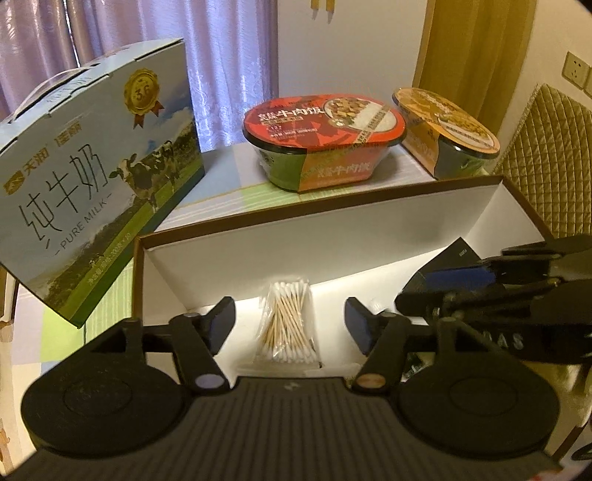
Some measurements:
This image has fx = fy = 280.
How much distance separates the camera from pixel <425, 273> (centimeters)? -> 23 cm
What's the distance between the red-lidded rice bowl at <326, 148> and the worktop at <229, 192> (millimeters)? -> 148 mm
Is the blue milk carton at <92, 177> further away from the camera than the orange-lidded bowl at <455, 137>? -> no
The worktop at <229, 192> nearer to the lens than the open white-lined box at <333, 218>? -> no
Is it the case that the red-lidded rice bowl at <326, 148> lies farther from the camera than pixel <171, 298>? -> yes
